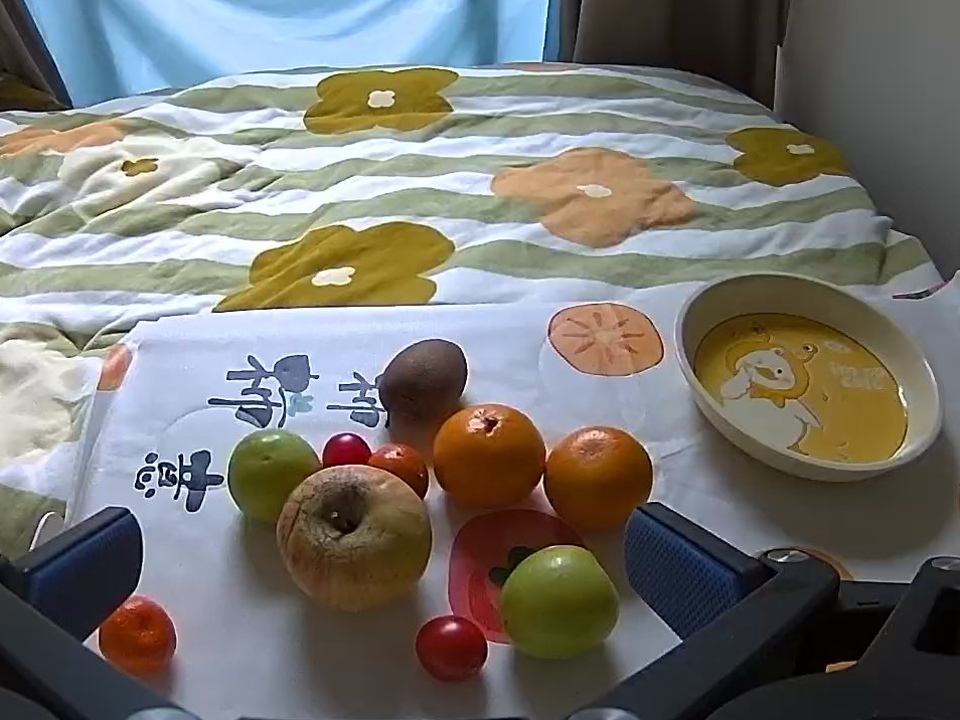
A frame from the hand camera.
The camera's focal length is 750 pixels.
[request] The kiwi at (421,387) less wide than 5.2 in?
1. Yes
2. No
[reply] 1
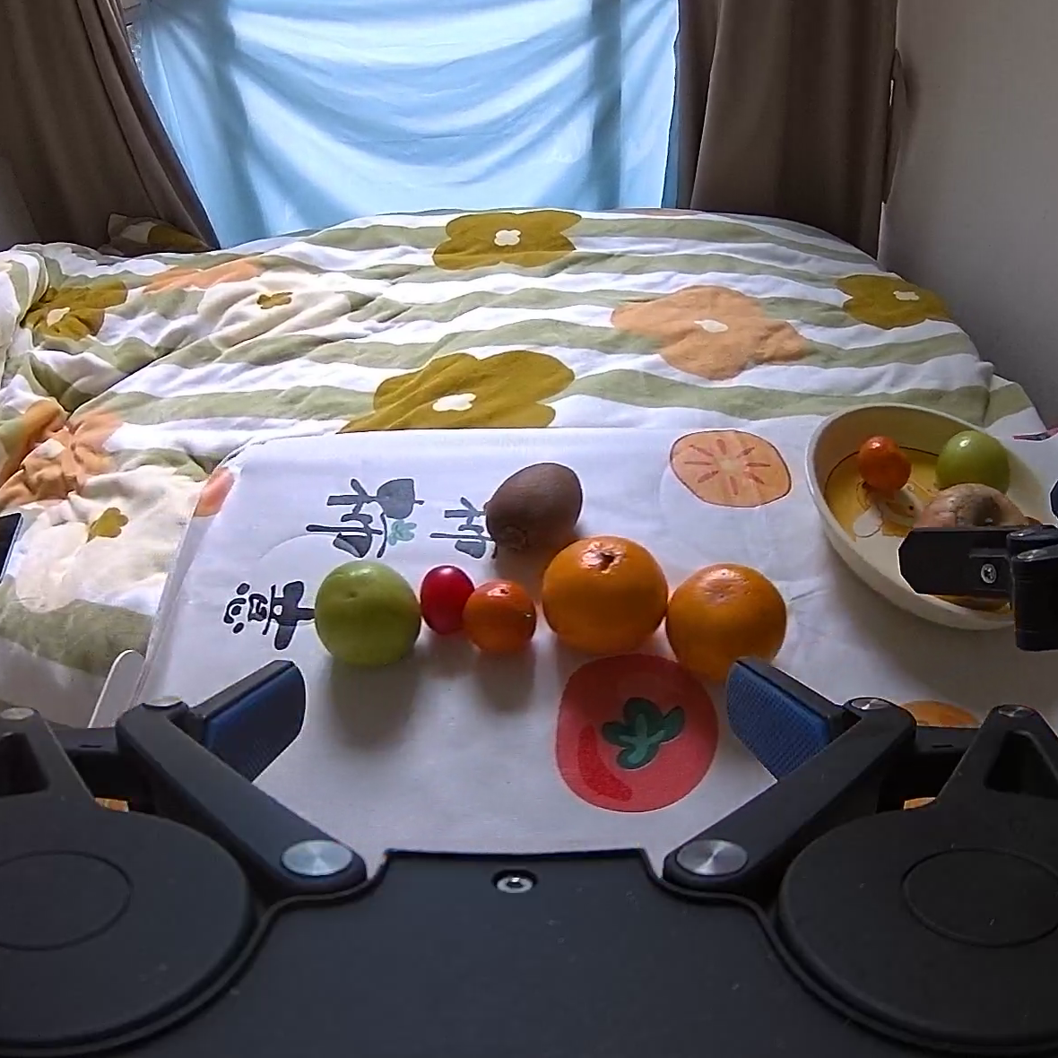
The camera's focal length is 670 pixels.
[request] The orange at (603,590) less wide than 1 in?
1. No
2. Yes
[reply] 1
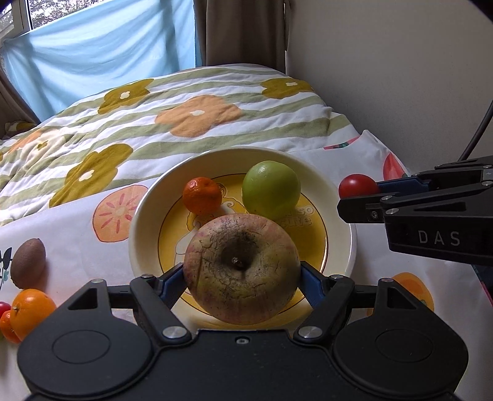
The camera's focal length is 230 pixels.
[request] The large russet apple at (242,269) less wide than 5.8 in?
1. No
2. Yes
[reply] 2
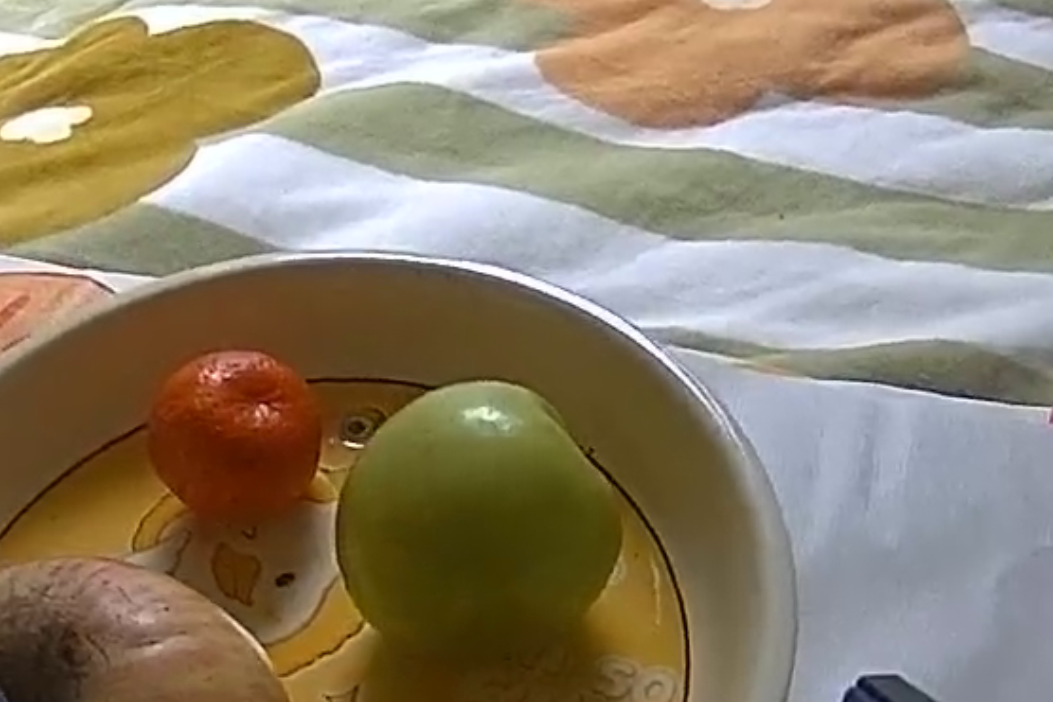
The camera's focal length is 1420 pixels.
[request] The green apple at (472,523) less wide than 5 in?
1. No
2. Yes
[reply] 2
